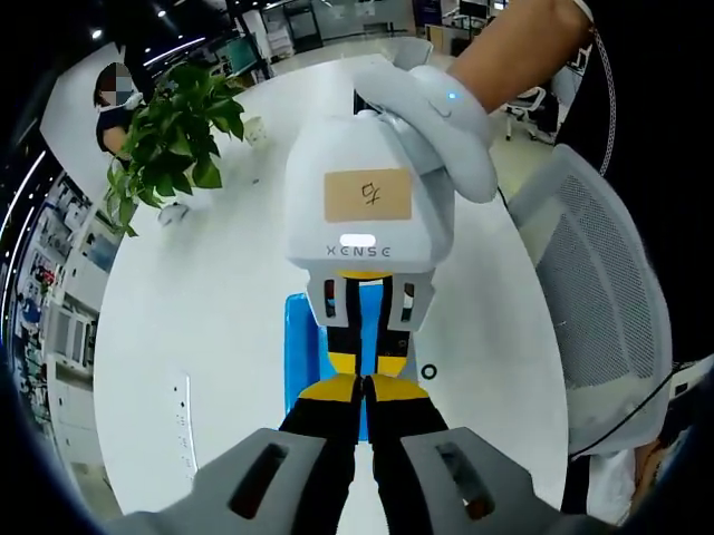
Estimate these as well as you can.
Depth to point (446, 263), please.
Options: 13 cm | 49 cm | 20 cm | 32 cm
32 cm
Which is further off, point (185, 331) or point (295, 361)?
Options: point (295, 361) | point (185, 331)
point (185, 331)
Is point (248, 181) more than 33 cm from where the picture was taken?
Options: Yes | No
Yes
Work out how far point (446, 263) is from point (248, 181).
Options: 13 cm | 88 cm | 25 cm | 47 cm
47 cm
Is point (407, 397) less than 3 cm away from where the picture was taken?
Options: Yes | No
No
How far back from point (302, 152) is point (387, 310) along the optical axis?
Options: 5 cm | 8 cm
8 cm
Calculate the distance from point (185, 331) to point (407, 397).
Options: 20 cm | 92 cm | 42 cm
42 cm
